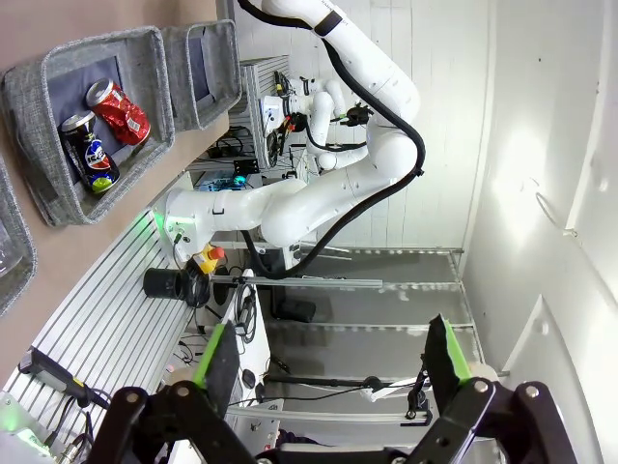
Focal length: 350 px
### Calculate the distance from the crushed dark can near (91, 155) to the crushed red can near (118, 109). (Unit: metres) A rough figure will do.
The distance is about 0.09m.

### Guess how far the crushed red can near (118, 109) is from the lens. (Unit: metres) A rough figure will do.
0.44m, roughly.

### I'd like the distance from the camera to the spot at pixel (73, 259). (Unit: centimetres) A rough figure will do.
Maybe 42cm.

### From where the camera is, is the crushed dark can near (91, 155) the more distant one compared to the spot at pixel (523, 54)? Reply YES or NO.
NO

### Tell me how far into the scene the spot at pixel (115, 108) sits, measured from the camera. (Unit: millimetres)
That's 431mm.

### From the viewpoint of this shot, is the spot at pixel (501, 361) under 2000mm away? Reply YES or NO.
NO

